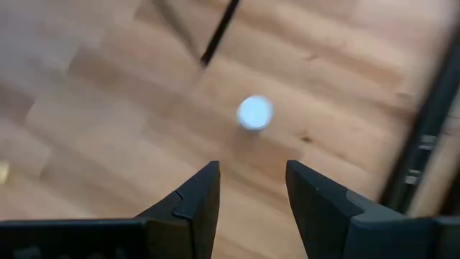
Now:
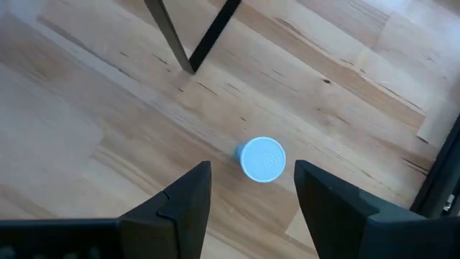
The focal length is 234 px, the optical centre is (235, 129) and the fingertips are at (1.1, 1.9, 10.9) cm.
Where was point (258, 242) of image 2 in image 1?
[270, 191]
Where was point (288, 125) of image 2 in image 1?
[284, 97]
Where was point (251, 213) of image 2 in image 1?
[263, 168]
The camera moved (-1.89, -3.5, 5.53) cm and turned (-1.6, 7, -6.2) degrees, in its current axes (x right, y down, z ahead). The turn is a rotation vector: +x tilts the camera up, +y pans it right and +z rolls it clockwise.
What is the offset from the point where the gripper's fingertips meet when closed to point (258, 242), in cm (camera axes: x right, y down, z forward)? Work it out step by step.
Same point in image 1: (270, 191)
Lens distortion: small
Corrected for the turn = (270, 191) rotated by (1.6, -7, 6.2) degrees = (235, 185)
Shift in y = 185 - 242 = -57 px
Pixels from centre = 185 - 129 = 56 px
Depth = (focal length * move down - pixels from centre * move ahead) / shift = (234 * (-3.5) - 56 * 5.53) / (-57) = (-819 - 309.68) / (-57) = -1128.68 / (-57) = 19.8 cm
Right of the camera = (x - centre x) * depth / focal length = (258 - 235) * 19.8 / 234 = 1.9 cm
Down from the camera = (y - centre y) * depth / focal length = (242 - 129) * 19.8 / 234 = 9.6 cm
From the fingertips = (right, down, depth) - fingertips = (1.9, 9.6, 19.8) - (1.1, 1.9, 10.9) = (0.8, 7.7, 8.9) cm
Would the fingertips close on that exact spot? no
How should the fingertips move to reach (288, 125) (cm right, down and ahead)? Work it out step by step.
Same point in image 1: (284, 97)
Lens distortion: small
Corrected for the turn = (284, 97) rotated by (1.6, -7, 6.2) degrees = (258, 95)
Shift in x = 258 - 288 = -30 px
Pixels from centre = 258 - 235 = 23 px
Depth = (focal length * move right - pixels from centre * move ahead) / shift = (234 * (-1.89) - 23 * 5.53) / (-30) = (-442.26 - 127.19) / (-30) = -569.45 / (-30) = 19.0 cm
Right of the camera = (x - centre x) * depth / focal length = (288 - 235) * 19.0 / 234 = 4.3 cm
Down from the camera = (y - centre y) * depth / focal length = (125 - 129) * 19.0 / 234 = -0.3 cm
From the fingertips = (right, down, depth) - fingertips = (4.3, -0.3, 19.0) - (1.1, 1.9, 10.9) = (3.2, -2.2, 8.1) cm
Would the fingertips close on that exact spot? no
